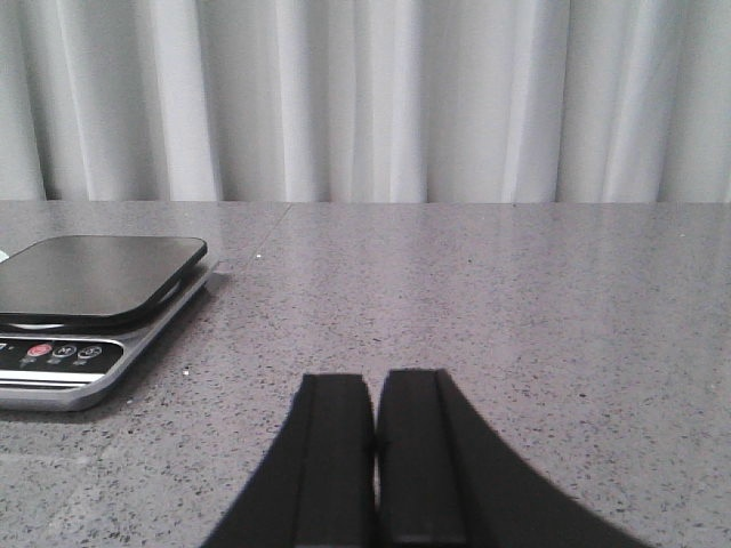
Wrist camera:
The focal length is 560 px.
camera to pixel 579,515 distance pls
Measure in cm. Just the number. 6.5
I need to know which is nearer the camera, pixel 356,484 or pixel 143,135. pixel 356,484
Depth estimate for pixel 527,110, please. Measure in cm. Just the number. 68.5
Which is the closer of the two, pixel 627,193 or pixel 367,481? pixel 367,481
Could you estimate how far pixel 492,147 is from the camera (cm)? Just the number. 71.5
